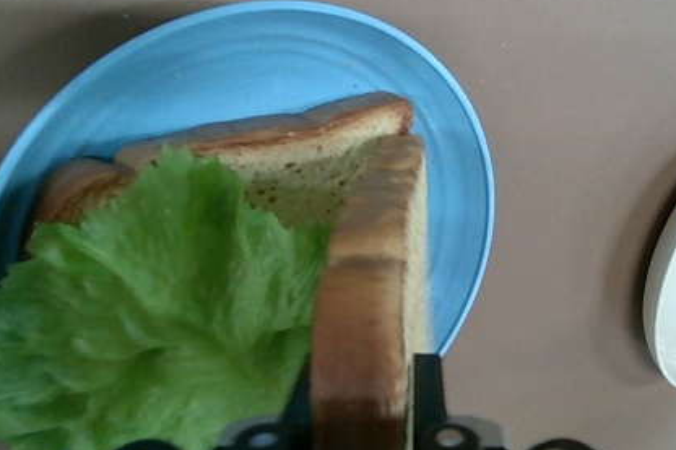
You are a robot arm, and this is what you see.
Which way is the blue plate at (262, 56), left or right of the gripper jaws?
left
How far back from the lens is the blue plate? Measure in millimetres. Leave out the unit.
232
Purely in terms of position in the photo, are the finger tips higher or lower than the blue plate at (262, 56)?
lower
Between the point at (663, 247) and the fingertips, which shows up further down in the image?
the fingertips
